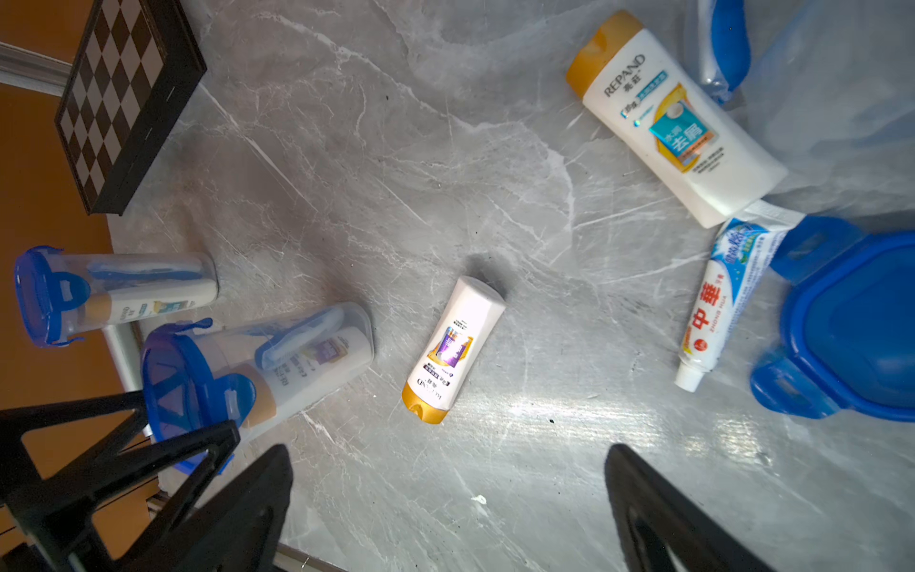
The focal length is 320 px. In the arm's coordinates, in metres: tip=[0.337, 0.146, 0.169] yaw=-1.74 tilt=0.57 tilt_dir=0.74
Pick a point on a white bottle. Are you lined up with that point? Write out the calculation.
White bottle: at (317, 356)
Spot straight below the gripper: (548, 328)
Gap right in the image: about -0.162 m
Gap up in the image: about -0.026 m
Image right, in the arm's axes = (cos(yaw), sin(yaw)) = (cos(-1.74), sin(-1.74)) = (-0.168, -0.986)
Image up, in the arm's axes = (-sin(yaw), cos(yaw)) = (0.986, -0.168)
Move = gap right * image right + gap up * image up = -0.162 * (-0.168, -0.986) + (-0.026) * (0.986, -0.168) = (0.002, 0.164) m
Target = tip + move = (0.337, 0.146) + (0.002, 0.164) = (0.339, 0.310) m
Length of the move = sqrt(0.002^2 + 0.164^2) = 0.164 m
Lined up (within 0.02 m)? 0.164 >= 0.02, so no
